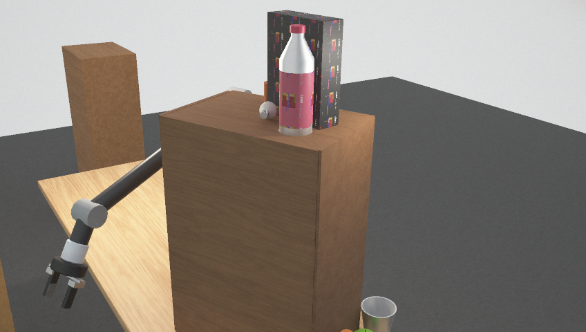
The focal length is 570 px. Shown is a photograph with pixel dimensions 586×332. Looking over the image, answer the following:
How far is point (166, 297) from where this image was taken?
159.7 cm

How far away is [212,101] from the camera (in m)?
1.36

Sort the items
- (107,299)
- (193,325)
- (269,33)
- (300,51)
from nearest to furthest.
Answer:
(300,51) < (269,33) < (193,325) < (107,299)

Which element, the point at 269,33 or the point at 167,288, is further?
the point at 167,288

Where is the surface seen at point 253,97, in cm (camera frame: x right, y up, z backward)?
(-9.8, 16.9, -139.7)

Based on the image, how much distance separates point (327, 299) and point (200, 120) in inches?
18.81

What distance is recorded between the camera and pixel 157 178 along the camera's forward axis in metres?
2.37

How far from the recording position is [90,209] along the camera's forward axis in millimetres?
1288

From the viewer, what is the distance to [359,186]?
126.4 cm

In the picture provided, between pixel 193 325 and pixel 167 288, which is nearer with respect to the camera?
pixel 193 325

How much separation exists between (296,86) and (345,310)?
57.6 centimetres

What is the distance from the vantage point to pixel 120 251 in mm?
1824

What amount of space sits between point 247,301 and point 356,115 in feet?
1.60

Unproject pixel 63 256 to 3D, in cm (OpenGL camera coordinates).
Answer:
(-52.3, -20.7, -129.2)

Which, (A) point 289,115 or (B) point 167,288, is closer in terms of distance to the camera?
(A) point 289,115

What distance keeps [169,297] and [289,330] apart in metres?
0.49

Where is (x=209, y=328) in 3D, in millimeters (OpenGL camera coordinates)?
(-204, -398, -1389)

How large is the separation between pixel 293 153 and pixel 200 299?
499 mm

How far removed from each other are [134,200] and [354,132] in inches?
49.34

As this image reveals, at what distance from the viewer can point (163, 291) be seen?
1.62m

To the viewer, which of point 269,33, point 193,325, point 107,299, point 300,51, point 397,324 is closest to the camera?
point 300,51

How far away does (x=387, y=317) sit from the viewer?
1.40 m

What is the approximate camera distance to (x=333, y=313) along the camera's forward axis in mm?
1289
